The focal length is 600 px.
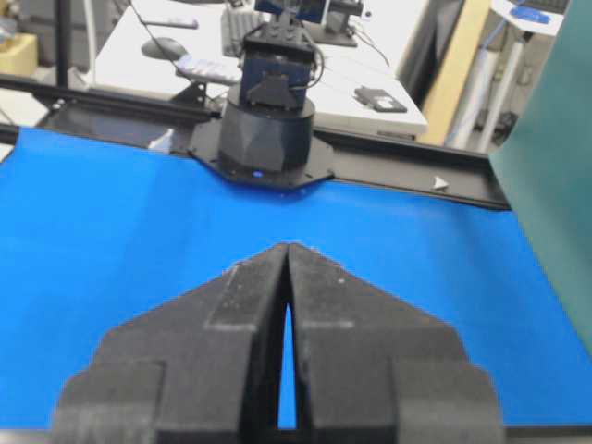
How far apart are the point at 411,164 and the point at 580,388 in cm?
42.5

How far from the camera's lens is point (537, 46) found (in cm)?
251.2

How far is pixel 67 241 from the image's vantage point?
23.74 inches

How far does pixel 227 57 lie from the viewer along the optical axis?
1237 millimetres

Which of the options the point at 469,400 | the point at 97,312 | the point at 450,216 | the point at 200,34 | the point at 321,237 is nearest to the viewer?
the point at 469,400

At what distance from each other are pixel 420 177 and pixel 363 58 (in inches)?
26.95

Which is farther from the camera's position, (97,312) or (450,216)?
(450,216)

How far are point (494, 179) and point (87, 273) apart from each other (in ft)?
2.036

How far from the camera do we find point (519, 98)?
8.613 feet

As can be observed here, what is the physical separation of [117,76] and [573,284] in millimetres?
781

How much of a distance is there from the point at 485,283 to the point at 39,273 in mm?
470

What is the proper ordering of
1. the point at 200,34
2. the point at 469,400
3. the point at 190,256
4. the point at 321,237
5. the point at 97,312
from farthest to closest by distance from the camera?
the point at 200,34, the point at 321,237, the point at 190,256, the point at 97,312, the point at 469,400

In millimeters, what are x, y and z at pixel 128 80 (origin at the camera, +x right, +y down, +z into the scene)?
(-279, -254, 1024)

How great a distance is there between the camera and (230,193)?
0.746m

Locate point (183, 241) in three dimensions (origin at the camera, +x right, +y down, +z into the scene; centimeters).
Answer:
(-11.6, 1.3, 64.6)

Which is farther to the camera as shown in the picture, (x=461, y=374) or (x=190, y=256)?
(x=190, y=256)

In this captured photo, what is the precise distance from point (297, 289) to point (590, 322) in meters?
0.602

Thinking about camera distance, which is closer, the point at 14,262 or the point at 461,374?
the point at 461,374

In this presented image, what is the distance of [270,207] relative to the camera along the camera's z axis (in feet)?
2.413

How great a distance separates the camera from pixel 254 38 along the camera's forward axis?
74.0cm

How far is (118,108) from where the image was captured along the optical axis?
0.904 metres

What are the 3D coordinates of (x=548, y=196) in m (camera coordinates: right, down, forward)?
(0.324, -0.042, 0.757)

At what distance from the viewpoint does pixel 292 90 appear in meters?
0.759
